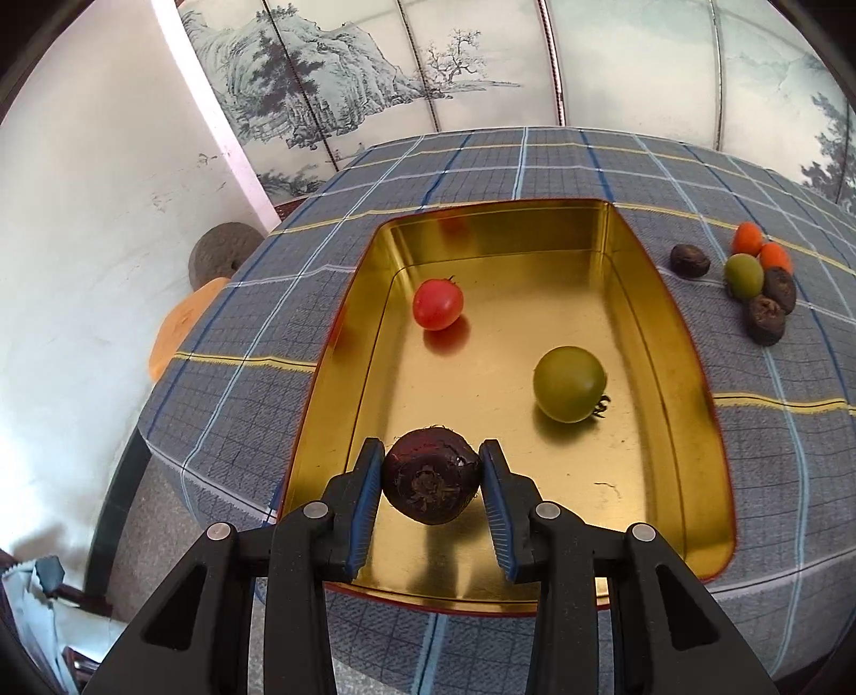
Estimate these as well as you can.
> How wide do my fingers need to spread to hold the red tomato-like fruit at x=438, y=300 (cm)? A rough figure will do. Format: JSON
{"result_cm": 3}
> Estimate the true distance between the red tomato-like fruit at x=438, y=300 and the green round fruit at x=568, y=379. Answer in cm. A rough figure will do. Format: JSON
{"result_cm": 9}
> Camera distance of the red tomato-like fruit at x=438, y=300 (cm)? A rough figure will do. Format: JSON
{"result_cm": 20}
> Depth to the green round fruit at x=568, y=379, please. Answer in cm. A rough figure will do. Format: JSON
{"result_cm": 14}
